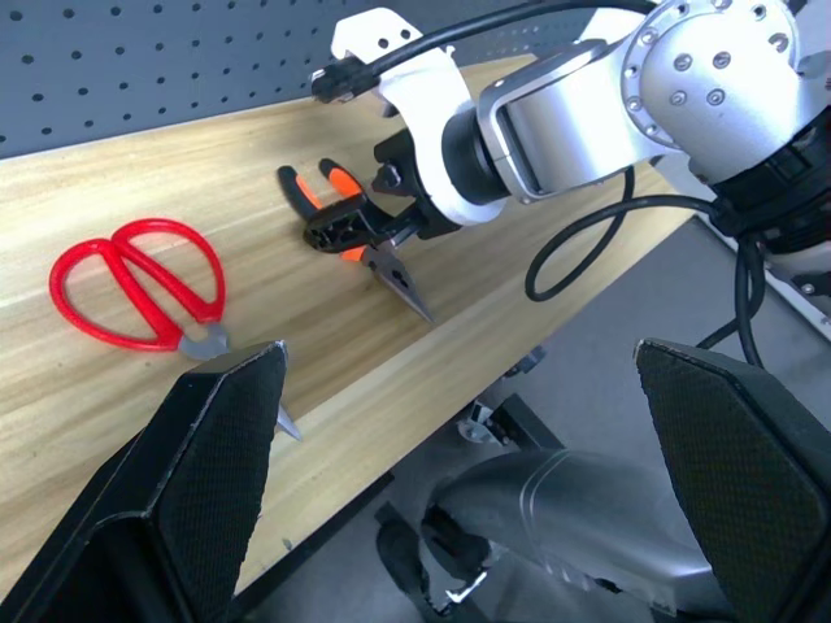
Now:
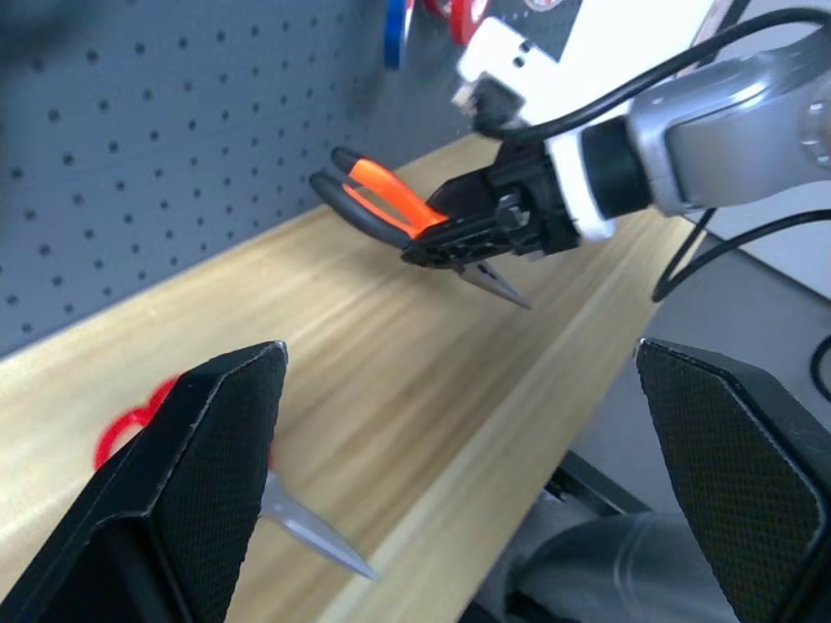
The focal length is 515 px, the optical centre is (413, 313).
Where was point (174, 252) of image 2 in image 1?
[164, 103]
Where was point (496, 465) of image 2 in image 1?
[434, 369]
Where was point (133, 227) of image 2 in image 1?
[125, 61]
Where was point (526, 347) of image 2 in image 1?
[489, 273]
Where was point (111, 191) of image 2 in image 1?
[107, 14]
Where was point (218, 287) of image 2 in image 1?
[202, 148]
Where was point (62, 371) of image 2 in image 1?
[32, 190]
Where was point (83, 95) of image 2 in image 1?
out of view
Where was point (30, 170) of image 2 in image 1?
out of view
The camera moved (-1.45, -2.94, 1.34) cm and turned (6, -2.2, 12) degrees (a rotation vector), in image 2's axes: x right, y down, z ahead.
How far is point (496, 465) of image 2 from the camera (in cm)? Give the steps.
Match in image 1: (434, 369)
Lens distortion: small
Corrected for the turn = (434, 369) rotated by (-6, 2.2, -12) degrees = (471, 416)
Shift in y = 416 − 465 = -49 px
Pixels from centre = 416 − 313 = 103 px
Depth = (focal length × move down − pixels from centre × move ahead) / shift = (515 × (-2.94) − 103 × 1.34) / (-49) = (-1514.1 − 138.02) / (-49) = -1652.12 / (-49) = 33.7 cm
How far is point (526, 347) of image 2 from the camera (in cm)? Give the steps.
Match in image 1: (489, 273)
Lens distortion: small
Corrected for the turn = (489, 273) rotated by (-6, 2.2, -12) degrees = (504, 310)
Shift in y = 310 − 347 = -37 px
Pixels from centre = 310 − 313 = -3 px
Depth = (focal length × move down − pixels from centre × move ahead) / shift = (515 × (-2.94) − (-3) × 1.34) / (-37) = (-1514.1 − (-4.02)) / (-37) = -1510.08 / (-37) = 40.8 cm
